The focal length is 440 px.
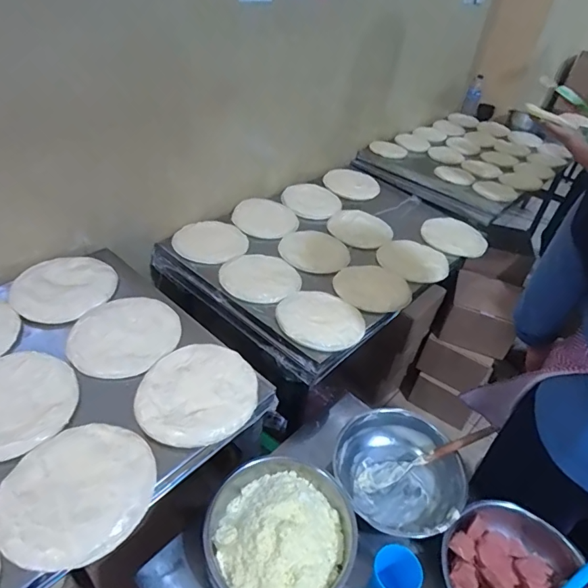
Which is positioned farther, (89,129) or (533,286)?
(89,129)

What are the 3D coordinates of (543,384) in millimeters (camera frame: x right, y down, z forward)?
(439, 160, 768)

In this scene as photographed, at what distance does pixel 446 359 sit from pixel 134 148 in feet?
4.236

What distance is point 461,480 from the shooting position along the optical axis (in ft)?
2.873

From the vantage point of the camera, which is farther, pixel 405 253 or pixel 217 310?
pixel 405 253

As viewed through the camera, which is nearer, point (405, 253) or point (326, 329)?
point (326, 329)

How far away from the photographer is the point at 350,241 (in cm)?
136.3

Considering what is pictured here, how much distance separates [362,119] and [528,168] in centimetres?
75.4

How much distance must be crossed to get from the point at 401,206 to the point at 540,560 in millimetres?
1131

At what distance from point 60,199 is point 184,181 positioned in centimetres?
37.6

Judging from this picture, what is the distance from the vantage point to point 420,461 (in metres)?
0.919

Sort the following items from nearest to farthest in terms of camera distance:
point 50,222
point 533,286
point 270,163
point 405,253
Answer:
point 533,286, point 50,222, point 405,253, point 270,163

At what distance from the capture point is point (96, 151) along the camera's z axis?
41.29 inches

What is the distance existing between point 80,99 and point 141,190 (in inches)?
16.21

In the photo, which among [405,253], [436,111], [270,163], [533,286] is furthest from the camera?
[436,111]

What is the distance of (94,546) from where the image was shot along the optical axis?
580 mm

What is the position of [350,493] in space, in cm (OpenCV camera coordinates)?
(12.0, 42.4, 92.5)

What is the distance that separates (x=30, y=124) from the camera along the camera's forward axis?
0.816m

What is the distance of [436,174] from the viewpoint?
171.2 cm

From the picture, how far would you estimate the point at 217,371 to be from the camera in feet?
2.652

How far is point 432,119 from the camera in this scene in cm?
220.6

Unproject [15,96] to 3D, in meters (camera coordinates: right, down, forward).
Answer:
(-0.462, -0.327, 0.722)

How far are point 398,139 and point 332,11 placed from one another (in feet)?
2.434
